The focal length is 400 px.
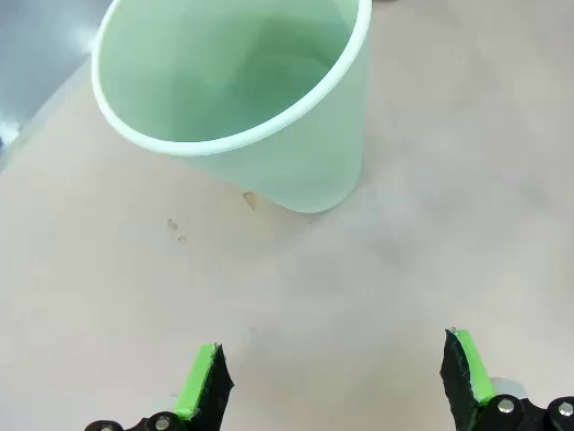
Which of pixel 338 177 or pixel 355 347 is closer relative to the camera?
pixel 338 177

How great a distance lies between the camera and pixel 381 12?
267 millimetres

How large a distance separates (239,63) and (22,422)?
364 mm

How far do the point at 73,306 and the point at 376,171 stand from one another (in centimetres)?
25.1

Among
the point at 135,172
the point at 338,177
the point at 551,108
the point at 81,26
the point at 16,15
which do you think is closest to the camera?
the point at 338,177

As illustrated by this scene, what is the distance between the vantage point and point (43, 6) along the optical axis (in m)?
1.699

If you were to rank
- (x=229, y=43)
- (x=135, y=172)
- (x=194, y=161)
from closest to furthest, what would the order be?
(x=194, y=161)
(x=229, y=43)
(x=135, y=172)

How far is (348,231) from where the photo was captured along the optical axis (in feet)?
0.804

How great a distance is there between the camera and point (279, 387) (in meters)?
0.237

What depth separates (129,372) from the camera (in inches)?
10.28

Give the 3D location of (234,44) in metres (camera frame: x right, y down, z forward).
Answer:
(-0.024, -0.077, 0.166)

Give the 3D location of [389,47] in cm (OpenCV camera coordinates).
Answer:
(7.3, -12.0, 26.0)

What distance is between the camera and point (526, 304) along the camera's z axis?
211 millimetres

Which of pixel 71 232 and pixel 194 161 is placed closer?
pixel 194 161

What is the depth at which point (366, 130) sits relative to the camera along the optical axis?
254 millimetres

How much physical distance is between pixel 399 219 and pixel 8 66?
2300mm

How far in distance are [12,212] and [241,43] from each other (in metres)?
0.292

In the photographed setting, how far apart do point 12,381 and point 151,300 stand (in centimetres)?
19.0

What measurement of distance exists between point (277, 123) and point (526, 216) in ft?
0.662

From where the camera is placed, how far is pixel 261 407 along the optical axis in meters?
0.237

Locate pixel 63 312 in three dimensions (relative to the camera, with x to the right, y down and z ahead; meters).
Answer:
(-0.183, 0.078, 0.283)

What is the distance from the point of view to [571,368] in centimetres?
19.6
